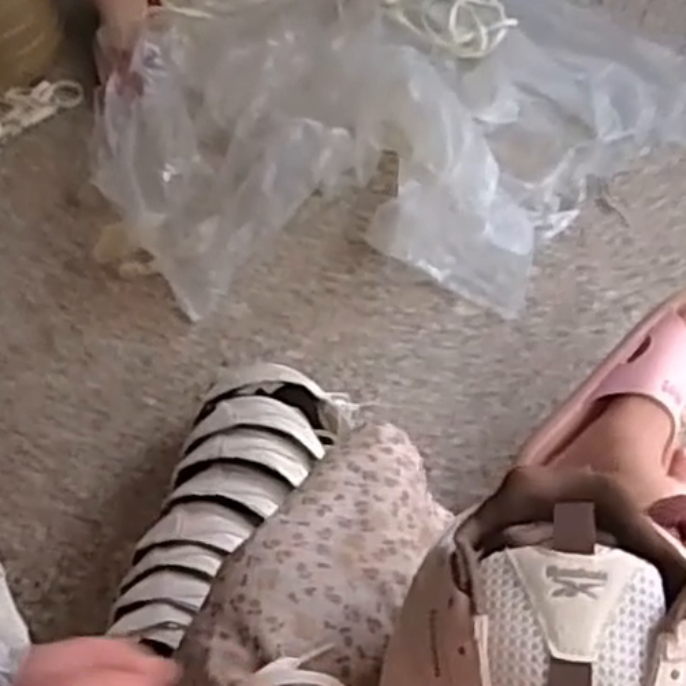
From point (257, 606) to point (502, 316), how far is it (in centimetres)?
64.4

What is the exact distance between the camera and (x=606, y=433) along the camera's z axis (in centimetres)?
77.4

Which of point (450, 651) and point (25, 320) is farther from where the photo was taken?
point (25, 320)

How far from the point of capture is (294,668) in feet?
1.364

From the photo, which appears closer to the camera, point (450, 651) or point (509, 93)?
point (450, 651)

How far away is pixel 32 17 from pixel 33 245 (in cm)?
33.4

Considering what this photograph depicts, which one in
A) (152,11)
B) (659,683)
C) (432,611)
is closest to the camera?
(659,683)

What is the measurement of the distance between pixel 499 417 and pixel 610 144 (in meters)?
0.406

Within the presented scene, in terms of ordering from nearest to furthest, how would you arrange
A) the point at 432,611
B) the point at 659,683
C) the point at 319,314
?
the point at 659,683
the point at 432,611
the point at 319,314

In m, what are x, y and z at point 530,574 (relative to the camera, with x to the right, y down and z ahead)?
(0.071, 0.088, 0.356)

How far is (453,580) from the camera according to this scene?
36.4 centimetres

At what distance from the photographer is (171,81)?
1248mm

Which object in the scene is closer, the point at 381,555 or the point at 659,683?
the point at 659,683

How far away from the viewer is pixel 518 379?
0.986m

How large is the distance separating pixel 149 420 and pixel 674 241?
0.609m

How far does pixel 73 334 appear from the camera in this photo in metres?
1.073

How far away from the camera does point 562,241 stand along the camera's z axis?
1076mm

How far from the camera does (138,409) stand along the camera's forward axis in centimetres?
100.8

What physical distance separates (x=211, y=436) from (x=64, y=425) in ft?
0.775

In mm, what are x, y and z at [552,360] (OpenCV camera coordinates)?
(220, 18, 1003)

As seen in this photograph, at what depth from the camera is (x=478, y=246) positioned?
41.71 inches

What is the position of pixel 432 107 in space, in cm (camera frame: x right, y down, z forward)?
(10.2, -26.5, 111.1)

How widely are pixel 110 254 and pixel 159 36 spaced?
0.348 m
